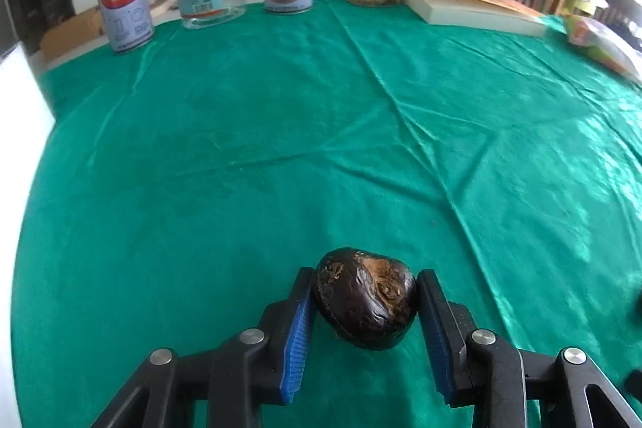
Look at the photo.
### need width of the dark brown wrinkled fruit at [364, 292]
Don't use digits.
Thirty-six millimetres

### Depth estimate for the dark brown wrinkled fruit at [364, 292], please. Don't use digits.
Ninety-seven millimetres

